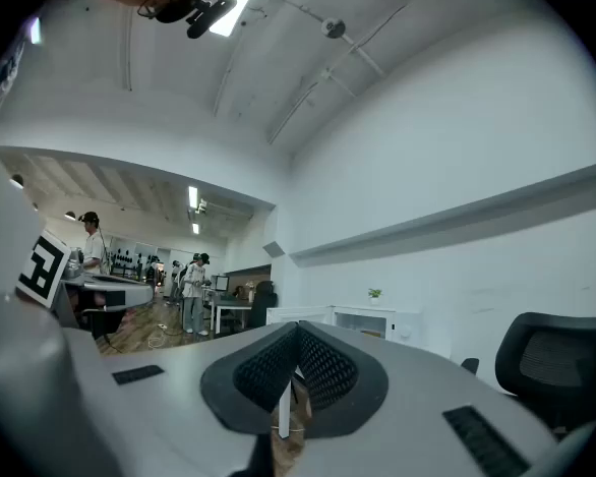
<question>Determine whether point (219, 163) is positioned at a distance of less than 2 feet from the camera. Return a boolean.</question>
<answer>False</answer>
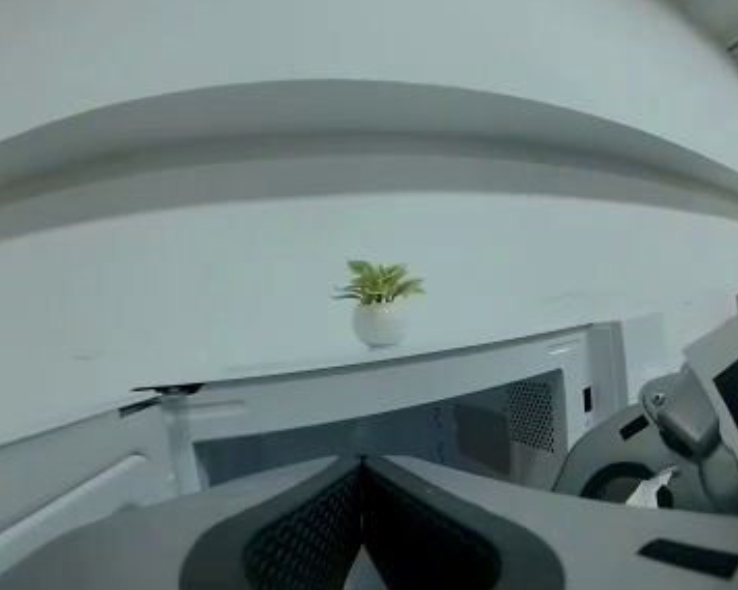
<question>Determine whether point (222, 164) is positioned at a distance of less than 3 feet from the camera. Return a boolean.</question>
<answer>True</answer>
